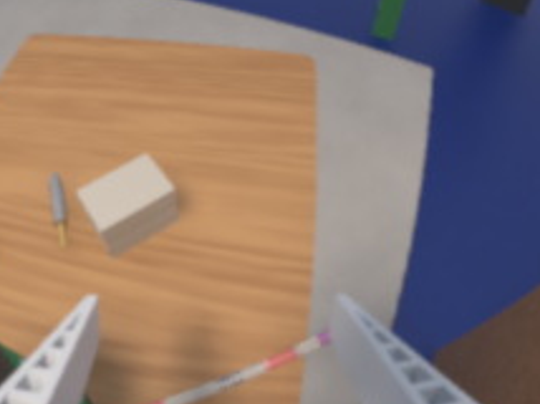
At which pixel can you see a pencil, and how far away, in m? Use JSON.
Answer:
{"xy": [220, 382], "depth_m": 0.218}

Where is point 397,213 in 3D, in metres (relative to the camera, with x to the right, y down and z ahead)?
(0.088, 0.010, 0.294)

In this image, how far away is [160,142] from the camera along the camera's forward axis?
30.3 cm

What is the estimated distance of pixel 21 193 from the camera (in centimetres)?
26.7

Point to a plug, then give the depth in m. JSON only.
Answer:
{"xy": [59, 208], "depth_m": 0.255}

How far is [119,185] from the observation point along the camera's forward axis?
0.238 meters

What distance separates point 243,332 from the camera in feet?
0.790

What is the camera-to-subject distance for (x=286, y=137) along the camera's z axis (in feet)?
1.043

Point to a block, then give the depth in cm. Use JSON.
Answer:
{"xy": [129, 205], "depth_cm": 23.2}

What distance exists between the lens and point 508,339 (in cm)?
65.6

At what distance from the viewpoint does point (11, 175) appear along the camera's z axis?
27.3 centimetres

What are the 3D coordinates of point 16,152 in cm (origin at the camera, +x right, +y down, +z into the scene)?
(-18.7, -3.3, 28.3)

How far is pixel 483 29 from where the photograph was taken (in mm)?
1684
